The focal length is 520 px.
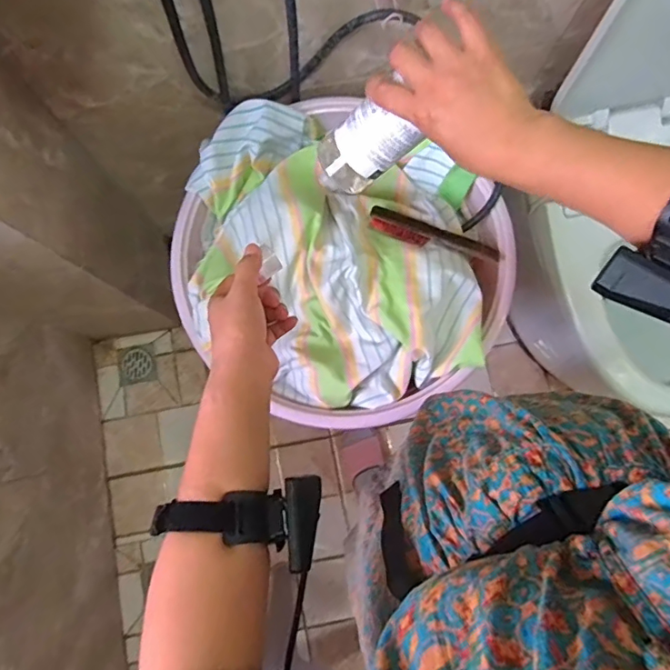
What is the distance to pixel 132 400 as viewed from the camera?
139.6 cm

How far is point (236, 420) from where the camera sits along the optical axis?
1.334ft

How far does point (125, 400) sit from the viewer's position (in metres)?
1.396

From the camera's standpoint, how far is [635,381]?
0.969m

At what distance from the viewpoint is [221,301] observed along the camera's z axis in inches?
18.31

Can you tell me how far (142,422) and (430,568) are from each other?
1.175 m

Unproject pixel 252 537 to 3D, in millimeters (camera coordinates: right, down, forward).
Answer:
(-59, 145, 376)

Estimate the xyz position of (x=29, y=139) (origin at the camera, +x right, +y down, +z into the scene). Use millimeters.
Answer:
(-453, -290, 754)

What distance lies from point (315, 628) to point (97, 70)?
4.226ft

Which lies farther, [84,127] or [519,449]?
[84,127]

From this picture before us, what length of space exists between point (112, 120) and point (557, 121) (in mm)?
808

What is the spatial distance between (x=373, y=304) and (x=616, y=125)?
26.29 inches

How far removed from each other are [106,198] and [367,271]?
599 millimetres

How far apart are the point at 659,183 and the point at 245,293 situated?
31.9 centimetres

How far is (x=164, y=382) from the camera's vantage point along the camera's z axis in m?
1.408

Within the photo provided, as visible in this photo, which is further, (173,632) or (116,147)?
(116,147)

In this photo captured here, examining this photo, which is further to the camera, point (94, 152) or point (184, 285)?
point (94, 152)

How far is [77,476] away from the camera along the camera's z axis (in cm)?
121.2

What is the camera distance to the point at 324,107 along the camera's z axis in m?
0.857

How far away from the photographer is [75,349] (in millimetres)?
1339

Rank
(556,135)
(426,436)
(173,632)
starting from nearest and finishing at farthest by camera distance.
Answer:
(173,632) < (556,135) < (426,436)

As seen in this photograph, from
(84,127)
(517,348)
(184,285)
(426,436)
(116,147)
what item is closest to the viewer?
(426,436)

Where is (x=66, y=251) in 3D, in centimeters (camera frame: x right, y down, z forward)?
(-42.8, -13.4, 81.9)
